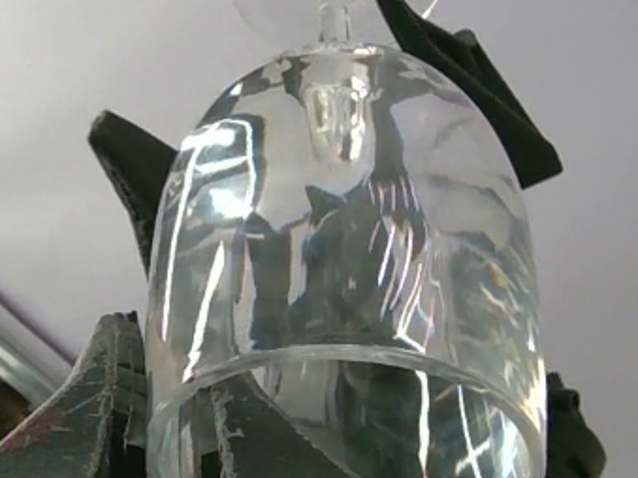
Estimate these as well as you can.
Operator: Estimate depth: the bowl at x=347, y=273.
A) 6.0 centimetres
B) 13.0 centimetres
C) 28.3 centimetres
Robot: B
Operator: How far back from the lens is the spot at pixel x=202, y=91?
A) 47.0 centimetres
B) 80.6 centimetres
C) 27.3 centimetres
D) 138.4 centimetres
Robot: B
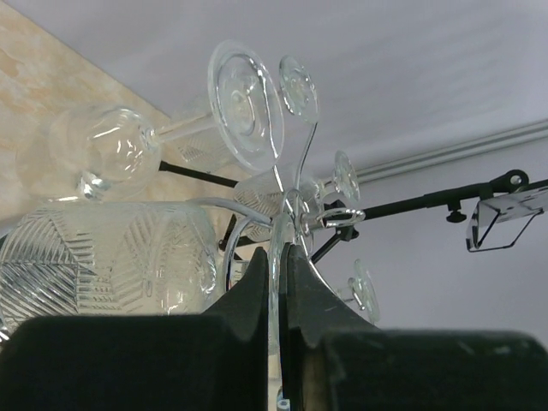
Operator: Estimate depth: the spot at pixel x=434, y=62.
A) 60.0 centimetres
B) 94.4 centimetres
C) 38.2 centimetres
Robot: A
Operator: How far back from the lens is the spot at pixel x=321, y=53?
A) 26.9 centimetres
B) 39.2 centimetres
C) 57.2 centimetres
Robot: C
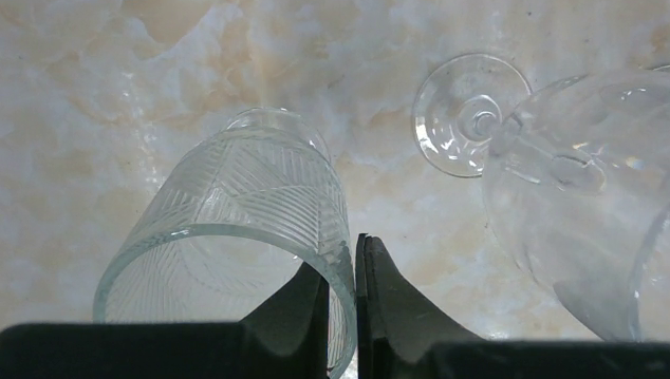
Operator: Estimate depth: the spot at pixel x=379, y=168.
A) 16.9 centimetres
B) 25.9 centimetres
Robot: B
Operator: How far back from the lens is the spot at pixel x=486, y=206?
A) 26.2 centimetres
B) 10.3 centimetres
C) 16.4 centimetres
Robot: A
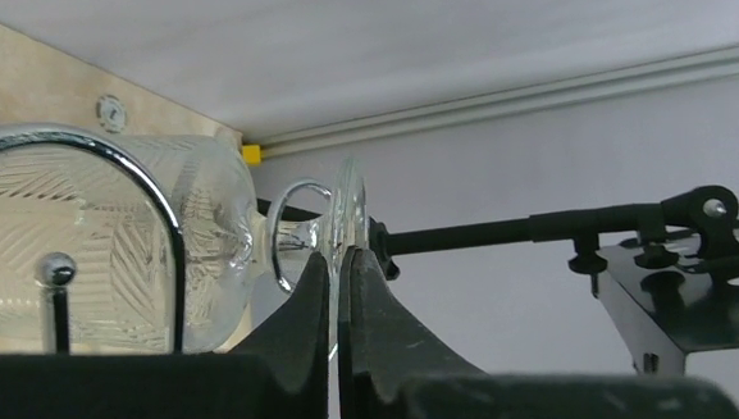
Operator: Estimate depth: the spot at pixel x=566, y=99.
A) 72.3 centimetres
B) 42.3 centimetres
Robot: A
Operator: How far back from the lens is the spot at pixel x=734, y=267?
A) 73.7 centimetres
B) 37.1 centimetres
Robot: B
